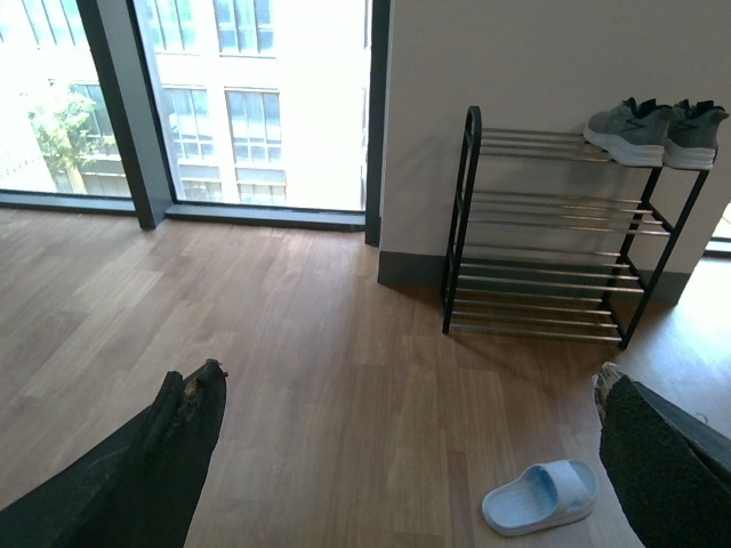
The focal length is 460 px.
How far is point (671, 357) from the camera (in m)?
1.064
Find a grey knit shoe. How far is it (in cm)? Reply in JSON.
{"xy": [631, 131], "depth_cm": 85.9}
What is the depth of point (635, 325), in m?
1.087
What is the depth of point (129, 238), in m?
1.605
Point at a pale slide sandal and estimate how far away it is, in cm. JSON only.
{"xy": [554, 493], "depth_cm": 75.3}
